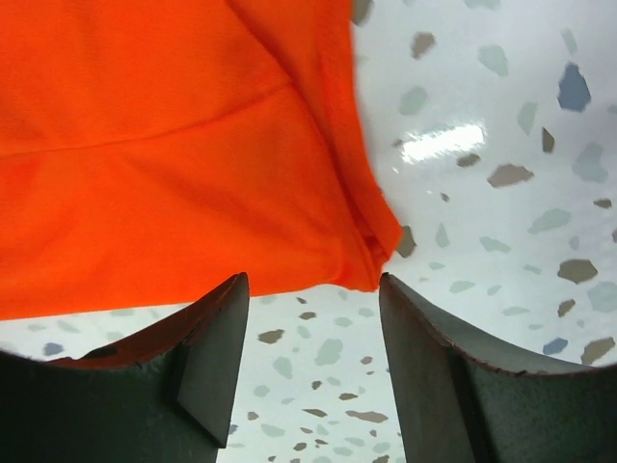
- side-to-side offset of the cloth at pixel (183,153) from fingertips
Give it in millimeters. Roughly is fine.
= left by 65
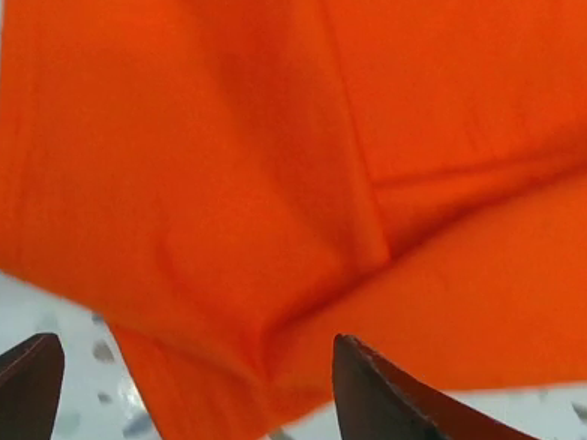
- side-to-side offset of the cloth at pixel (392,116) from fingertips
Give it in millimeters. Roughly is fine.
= right by 93
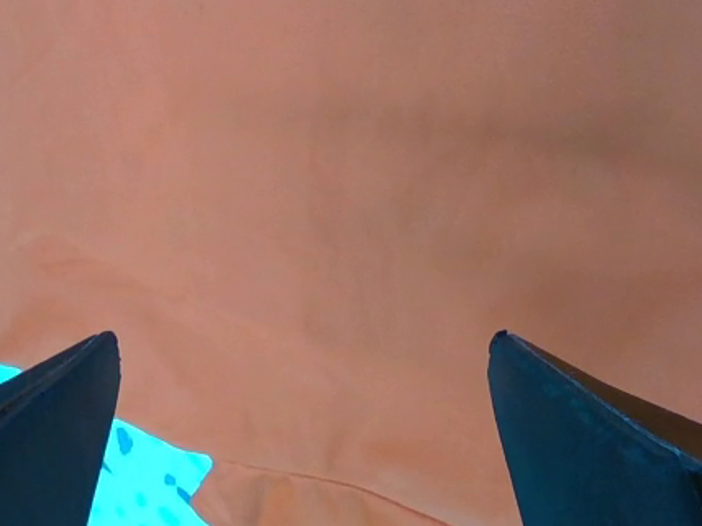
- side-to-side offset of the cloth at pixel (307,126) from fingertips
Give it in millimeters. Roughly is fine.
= right by 1
